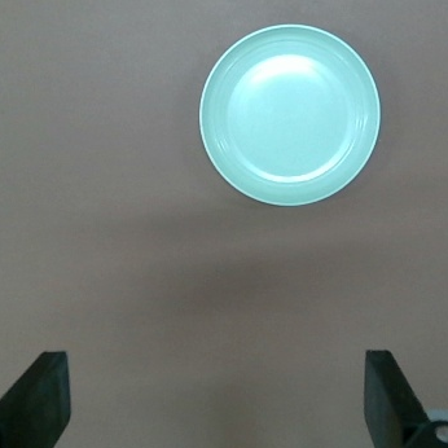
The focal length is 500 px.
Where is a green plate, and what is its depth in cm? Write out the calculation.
Pixel: (290, 108)
Endpoints: (225, 179), (353, 50)
Apparent span = √((353 − 225)² + (179 − 50)²) = 182 px
True span ≈ 19.7 cm
Depth = focal length × true span / apparent span = 500 × 19.7 / 182 = 54.1 cm
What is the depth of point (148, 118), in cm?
57.4
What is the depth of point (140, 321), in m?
0.607
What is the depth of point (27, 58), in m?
0.565
